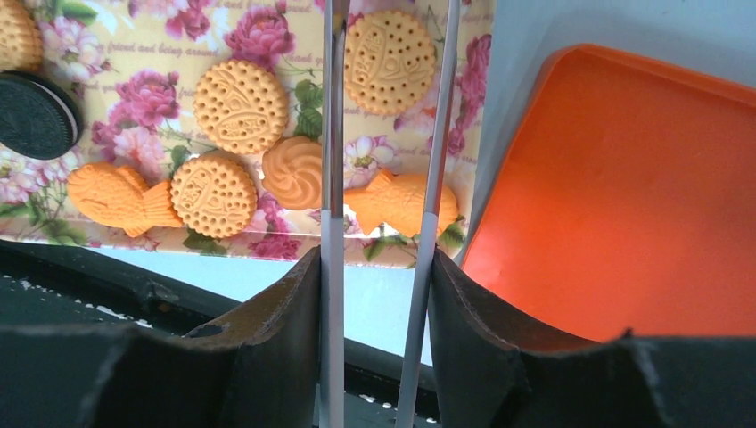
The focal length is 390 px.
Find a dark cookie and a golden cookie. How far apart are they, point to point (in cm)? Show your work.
Dark cookie: pixel (40, 116), depth ≈ 20.0 cm
Golden cookie: pixel (240, 97), depth ≈ 19.4 cm
Offset in the image plane ≈ 10.7 cm
Depth offset = 20.0 - 19.4 = 0.6 cm
Straight-line distance = √(offset in the image plane² + depth offset²) = √(10.7² + 0.6²) = 10.7 cm
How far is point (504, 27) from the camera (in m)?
0.191
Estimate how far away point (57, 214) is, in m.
0.238
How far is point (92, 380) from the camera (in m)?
0.032
